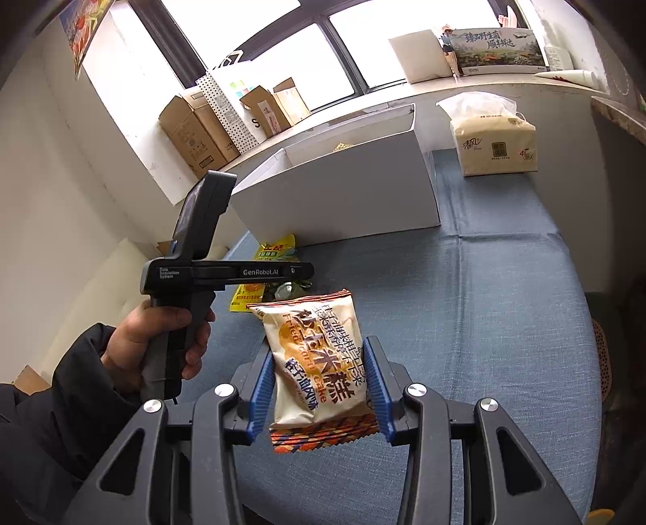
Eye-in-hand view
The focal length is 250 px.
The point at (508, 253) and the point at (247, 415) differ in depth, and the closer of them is the point at (247, 415).
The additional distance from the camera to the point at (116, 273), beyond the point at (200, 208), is 83.9cm.
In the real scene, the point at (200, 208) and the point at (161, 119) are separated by 104.4cm, point to point.
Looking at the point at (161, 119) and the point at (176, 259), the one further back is the point at (161, 119).
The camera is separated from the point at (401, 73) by 69.5cm.
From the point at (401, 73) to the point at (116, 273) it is 166.9cm.
